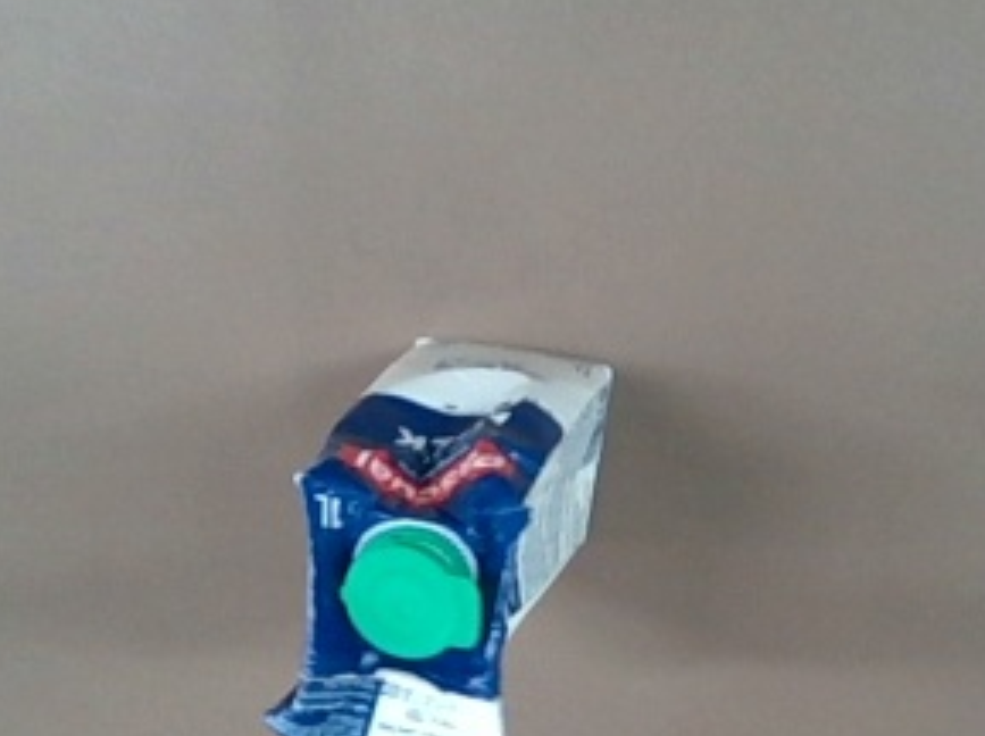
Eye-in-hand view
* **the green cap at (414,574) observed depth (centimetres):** 32.2
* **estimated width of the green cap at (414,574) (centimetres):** 3.4
